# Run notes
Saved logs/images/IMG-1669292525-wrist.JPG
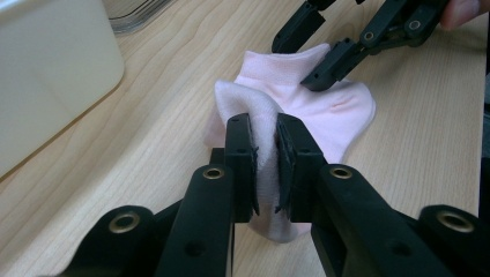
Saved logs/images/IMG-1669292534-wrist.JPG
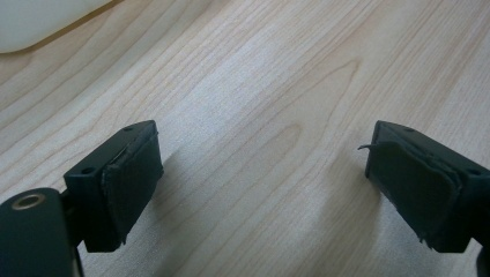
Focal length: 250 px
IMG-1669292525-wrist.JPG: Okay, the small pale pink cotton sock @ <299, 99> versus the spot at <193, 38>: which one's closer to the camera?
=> small pale pink cotton sock @ <299, 99>
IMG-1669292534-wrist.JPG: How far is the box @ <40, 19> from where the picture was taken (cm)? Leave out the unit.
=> 12.4
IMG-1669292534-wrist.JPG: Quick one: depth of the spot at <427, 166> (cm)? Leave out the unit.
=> 6.5
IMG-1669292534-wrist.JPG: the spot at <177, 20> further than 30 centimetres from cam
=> No.
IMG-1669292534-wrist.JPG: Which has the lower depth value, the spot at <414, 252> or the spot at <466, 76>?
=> spot at <414, 252>
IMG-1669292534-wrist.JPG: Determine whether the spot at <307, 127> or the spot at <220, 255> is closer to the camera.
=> spot at <220, 255>
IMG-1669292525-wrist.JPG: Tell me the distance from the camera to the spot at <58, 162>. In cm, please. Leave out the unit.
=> 14.7
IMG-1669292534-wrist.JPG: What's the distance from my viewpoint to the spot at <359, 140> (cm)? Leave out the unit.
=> 10.6
